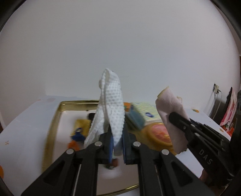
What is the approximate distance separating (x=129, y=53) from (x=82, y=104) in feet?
0.99

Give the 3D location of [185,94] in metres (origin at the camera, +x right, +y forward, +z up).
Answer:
(0.460, 0.505, 0.049)

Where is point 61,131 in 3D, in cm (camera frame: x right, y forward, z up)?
(-14.9, 20.0, -7.7)

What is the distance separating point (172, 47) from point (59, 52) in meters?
0.58

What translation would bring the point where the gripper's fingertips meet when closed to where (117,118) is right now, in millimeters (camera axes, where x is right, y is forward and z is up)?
(-1, -28, 16)

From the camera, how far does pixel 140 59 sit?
0.40 m

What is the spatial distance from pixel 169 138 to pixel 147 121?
9.0cm

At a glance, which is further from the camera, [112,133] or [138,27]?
[138,27]

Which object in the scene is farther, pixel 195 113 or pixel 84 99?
pixel 195 113

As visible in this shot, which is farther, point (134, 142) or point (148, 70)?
point (148, 70)

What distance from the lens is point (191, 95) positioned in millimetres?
512

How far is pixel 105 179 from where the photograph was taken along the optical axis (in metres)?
0.12

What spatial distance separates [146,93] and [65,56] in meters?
0.46

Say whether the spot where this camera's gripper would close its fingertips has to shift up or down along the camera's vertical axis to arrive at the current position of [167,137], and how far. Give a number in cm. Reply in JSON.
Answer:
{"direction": "down", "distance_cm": 4.5}

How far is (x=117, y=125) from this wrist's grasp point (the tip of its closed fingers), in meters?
0.03

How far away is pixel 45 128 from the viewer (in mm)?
196

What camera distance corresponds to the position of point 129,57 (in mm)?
392

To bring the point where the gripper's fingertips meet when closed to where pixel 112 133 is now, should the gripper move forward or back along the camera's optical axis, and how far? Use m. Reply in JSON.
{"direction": "back", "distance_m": 0.034}

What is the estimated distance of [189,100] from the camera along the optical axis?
529 mm

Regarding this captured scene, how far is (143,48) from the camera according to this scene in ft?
1.23

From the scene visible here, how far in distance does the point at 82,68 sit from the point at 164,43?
1.415 ft

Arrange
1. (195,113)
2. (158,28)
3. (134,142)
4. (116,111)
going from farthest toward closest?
(195,113) > (158,28) > (116,111) > (134,142)

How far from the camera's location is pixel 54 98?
37.5 cm

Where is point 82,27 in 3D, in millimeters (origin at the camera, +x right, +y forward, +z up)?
(-166, 295, 347)

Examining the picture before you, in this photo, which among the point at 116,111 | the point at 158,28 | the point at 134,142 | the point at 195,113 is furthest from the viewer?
the point at 195,113

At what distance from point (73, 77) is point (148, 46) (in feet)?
1.31

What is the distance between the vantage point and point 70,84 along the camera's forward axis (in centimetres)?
41.4
